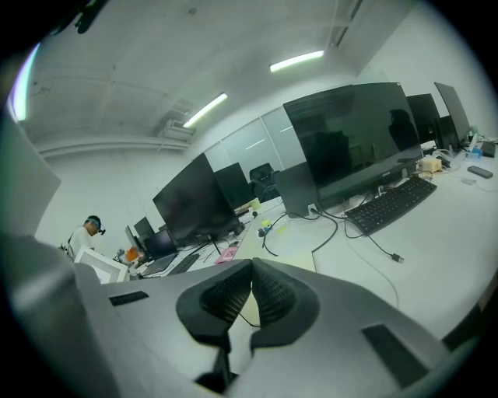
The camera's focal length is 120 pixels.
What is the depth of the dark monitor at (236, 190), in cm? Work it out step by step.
Actual span ≈ 39.2 cm
Edges: (226, 167), (243, 204)
Apparent span = √((243 - 226)² + (204 - 167)²) = 41 px
Distance from the camera = focal length · actual span / apparent span = 120 · 39.2 / 41 = 114.7 cm
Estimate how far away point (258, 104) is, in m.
2.674
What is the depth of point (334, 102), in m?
0.294
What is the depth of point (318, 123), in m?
0.332
